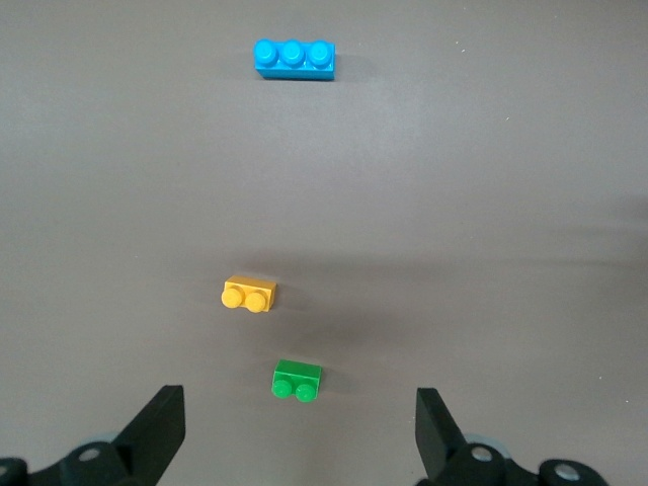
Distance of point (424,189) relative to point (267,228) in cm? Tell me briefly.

Taking depth into account, point (267,228) and point (424,189) are 21.6 centimeters apart.

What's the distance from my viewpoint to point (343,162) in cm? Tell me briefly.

The camera sees point (343,162) at a depth of 51.7 centimeters.

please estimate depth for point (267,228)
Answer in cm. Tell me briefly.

The camera is separated from point (267,228) by 53.6 centimeters.

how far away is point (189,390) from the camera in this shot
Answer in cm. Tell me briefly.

From the lens, point (189,390) is about 58.5 centimeters away.

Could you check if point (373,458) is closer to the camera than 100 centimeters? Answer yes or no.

yes

